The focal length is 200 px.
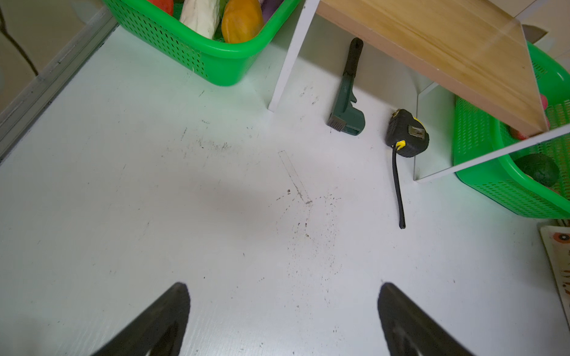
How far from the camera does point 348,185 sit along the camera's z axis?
32.4cm

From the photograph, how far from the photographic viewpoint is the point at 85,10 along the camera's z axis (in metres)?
0.323

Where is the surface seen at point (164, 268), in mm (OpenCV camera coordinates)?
(-135, 94, 226)

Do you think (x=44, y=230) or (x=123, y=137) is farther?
(x=123, y=137)

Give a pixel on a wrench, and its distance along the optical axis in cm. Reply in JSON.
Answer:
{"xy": [345, 113], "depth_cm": 34.2}

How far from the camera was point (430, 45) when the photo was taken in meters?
0.210

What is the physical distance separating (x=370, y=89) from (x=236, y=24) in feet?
0.892

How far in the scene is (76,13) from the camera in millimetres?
313

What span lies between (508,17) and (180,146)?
49.0 centimetres

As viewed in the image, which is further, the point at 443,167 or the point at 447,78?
the point at 443,167

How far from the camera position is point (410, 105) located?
1.401 ft

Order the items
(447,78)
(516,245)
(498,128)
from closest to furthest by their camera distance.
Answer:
(447,78), (498,128), (516,245)

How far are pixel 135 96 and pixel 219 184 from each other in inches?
6.38

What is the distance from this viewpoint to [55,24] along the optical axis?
0.958ft

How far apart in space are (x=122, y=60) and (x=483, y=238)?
651 mm

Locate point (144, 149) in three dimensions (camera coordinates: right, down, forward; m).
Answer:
(-0.179, -0.034, 0.259)

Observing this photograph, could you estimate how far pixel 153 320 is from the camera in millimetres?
70

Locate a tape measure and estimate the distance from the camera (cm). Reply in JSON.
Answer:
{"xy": [407, 132], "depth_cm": 35.2}

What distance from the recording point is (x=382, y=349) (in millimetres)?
262
